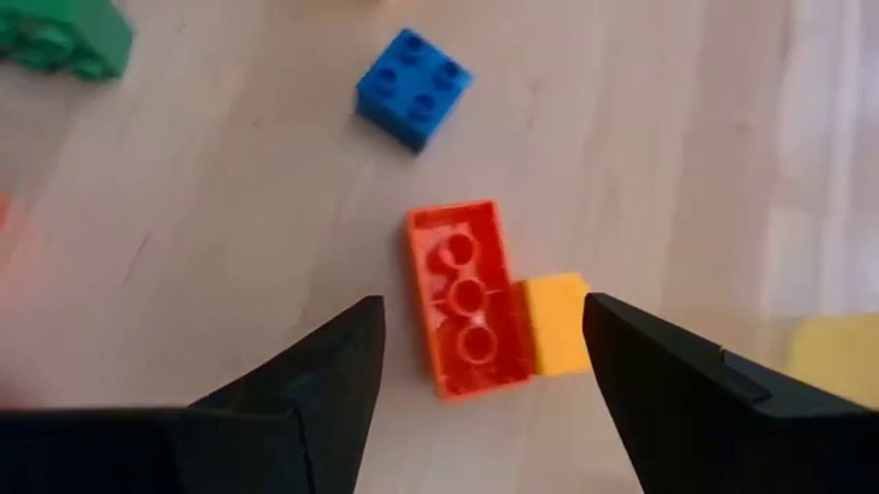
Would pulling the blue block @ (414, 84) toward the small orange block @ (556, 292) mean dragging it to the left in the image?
No.
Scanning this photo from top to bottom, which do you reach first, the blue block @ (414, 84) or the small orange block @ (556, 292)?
The blue block.
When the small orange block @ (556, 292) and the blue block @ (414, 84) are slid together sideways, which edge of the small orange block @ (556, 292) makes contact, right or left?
Left.
